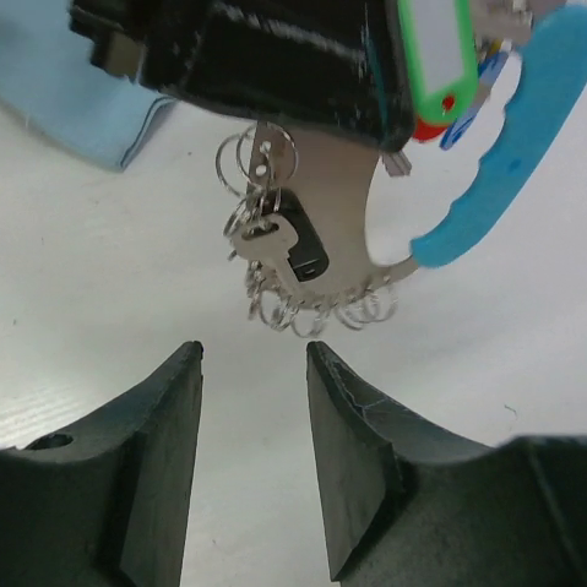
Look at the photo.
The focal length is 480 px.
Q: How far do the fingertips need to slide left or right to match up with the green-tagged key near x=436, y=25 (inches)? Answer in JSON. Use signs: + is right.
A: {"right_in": 2.0}
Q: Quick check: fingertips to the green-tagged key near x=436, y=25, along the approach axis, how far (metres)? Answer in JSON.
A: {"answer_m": 0.063}
